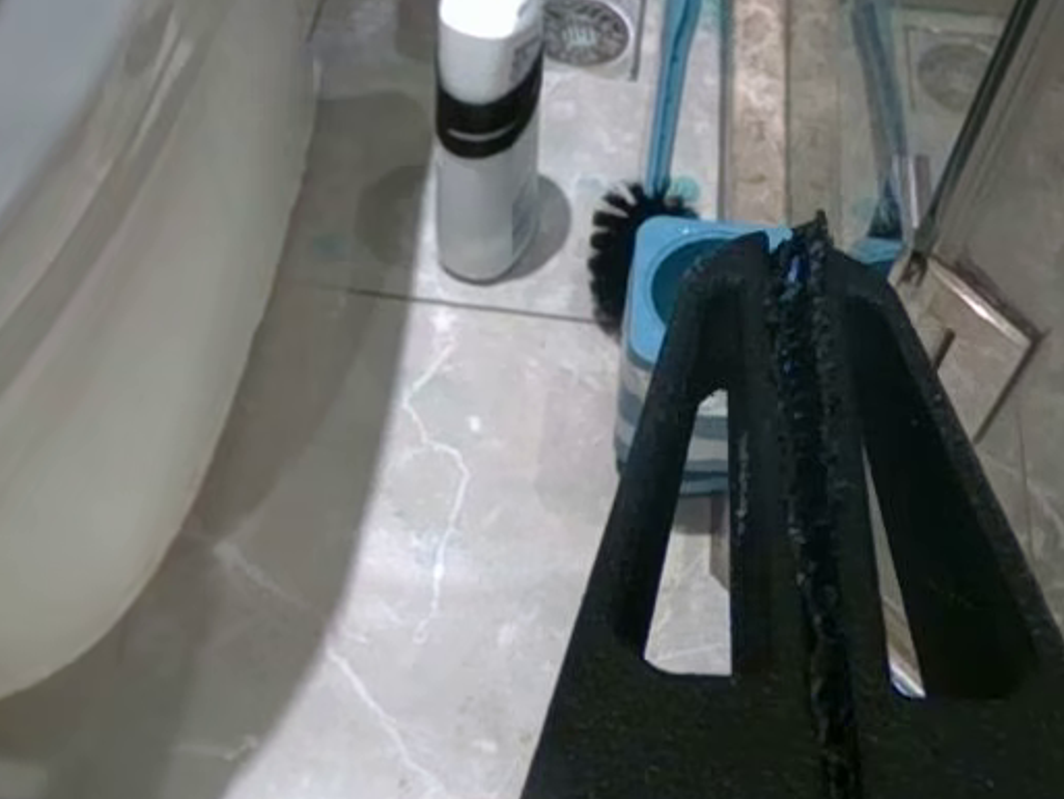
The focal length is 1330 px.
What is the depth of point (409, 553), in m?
0.802
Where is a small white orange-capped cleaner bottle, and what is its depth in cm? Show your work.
Location: (490, 106)
Edge pixels: (435, 91), (541, 95)
Size in pixels = sqrt((541 - 435)^2 + (95 - 91)^2) = 106 px
Real size ≈ 6.4 cm
Depth = focal length * real size / size in pixels = 1330 * 6.4 / 106 = 80.3 cm
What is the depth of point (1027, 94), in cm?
47.3
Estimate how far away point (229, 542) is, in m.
0.788
